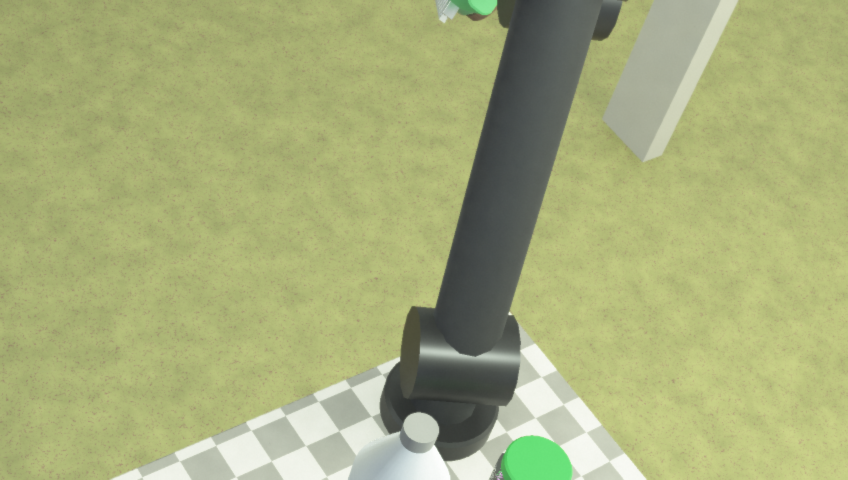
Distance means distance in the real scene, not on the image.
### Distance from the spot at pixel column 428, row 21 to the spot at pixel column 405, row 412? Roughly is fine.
2.1 meters

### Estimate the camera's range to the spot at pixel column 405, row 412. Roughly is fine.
1.5 meters

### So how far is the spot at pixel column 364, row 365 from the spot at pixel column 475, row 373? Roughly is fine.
1.3 meters

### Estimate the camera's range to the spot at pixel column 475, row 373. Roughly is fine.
1.4 meters

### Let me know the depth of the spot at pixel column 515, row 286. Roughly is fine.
1.4 meters

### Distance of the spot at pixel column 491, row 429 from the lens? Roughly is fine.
1.5 meters

